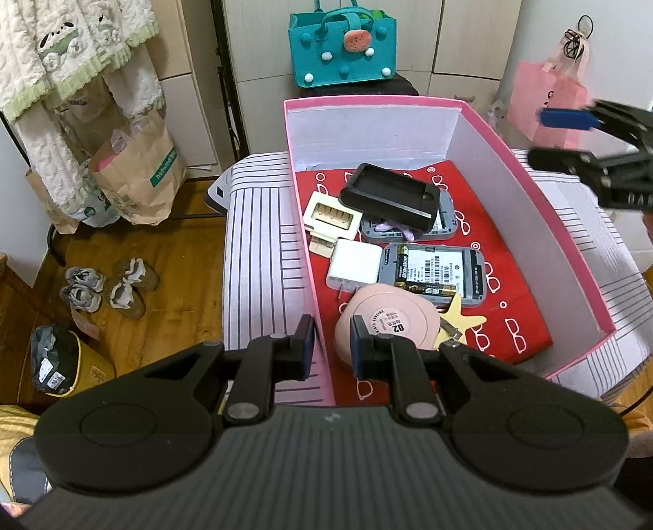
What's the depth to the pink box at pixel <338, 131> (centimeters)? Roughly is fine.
31

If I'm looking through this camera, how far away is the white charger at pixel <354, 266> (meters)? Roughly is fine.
0.26

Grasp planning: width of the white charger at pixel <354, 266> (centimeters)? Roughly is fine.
4

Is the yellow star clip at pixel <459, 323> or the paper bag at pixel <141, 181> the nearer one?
yellow star clip

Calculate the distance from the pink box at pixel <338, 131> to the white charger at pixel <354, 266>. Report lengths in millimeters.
151

